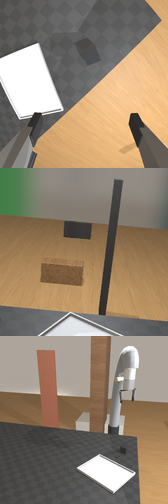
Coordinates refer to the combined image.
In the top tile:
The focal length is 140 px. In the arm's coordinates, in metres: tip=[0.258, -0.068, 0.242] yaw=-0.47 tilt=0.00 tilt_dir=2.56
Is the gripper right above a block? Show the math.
Block: at (91, 55)
Where the gripper would land: (86, 55)
Error right in the picture: about 0.011 m
Error up in the picture: about 0.000 m
Picture right, in the arm's axes = (cos(yaw), sin(yaw)) = (cos(-0.47), sin(-0.47)) = (0.892, -0.453)
Picture up, in the arm's axes = (-sin(yaw), cos(yaw)) = (0.453, 0.892)
Move = error right * picture right + error up * picture up = 0.011 * (0.892, -0.453) + 0.000 * (0.453, 0.892) = (0.010, -0.005) m
Target = tip + move = (0.258, -0.068) + (0.010, -0.005) = (0.268, -0.073) m
Distance to move = sqrt(0.010^2 + (-0.005)^2) = 0.011 m
Lined up (within 0.02 m)? 0.011 < 0.02, so yes
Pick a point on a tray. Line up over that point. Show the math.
Tray: at (28, 82)
Where the gripper would land: (86, 55)
Error right in the picture: about -0.197 m
Error up in the picture: about -0.098 m
Picture right, in the arm's axes = (cos(yaw), sin(yaw)) = (cos(-0.47), sin(-0.47)) = (0.892, -0.453)
Picture up, in the arm's axes = (-sin(yaw), cos(yaw)) = (0.453, 0.892)
Move = error right * picture right + error up * picture up = -0.197 * (0.892, -0.453) + (-0.098) * (0.453, 0.892) = (-0.220, 0.002) m
Target = tip + move = (0.258, -0.068) + (-0.220, 0.002) = (0.038, -0.066) m
Distance to move = sqrt((-0.220)^2 + 0.002^2) = 0.220 m
Lined up before moving (within 0.02 m)? 0.220 >= 0.02, so no
